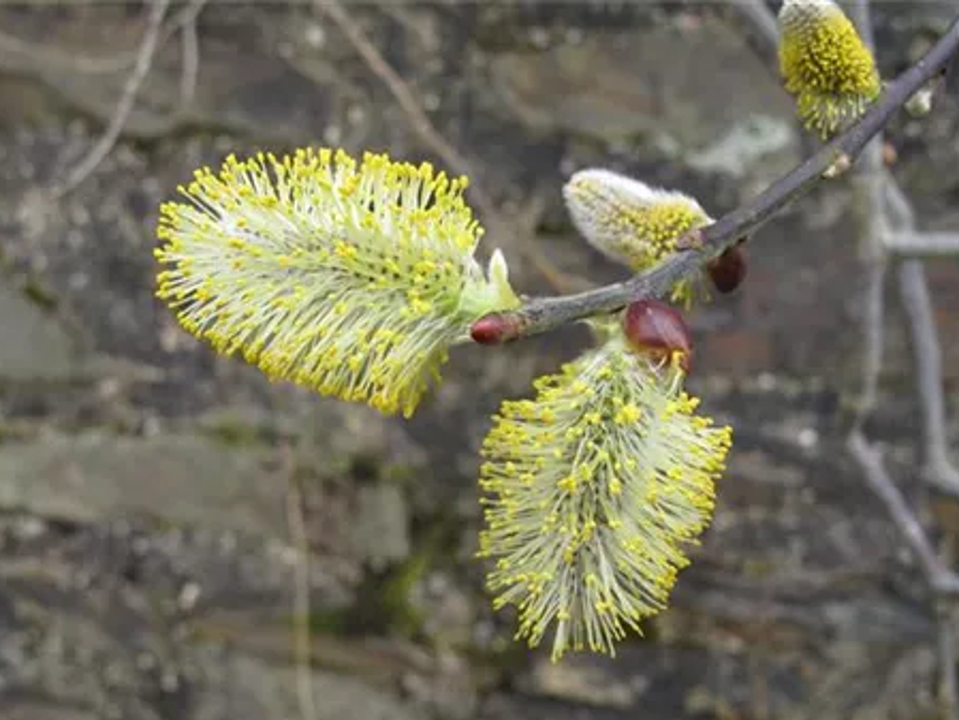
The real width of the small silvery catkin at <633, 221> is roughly 0.9 centimetres.
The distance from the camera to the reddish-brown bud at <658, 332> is 18.9 centimetres.
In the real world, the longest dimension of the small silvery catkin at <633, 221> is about 1.9 centimetres.
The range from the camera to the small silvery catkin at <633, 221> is 20.8 centimetres.
